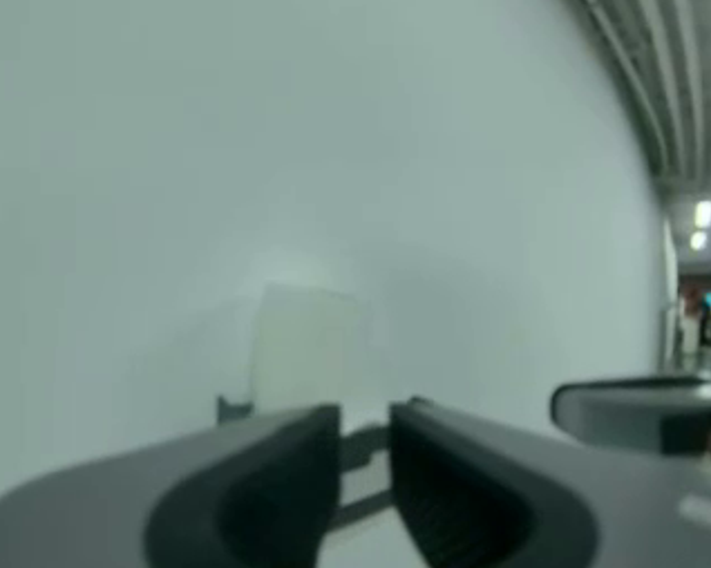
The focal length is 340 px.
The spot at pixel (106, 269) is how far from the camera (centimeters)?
20.3 cm

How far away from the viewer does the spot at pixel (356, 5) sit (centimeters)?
32.3 cm

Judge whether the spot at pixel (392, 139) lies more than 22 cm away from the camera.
yep

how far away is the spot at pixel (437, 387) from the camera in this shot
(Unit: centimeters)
42.4 cm

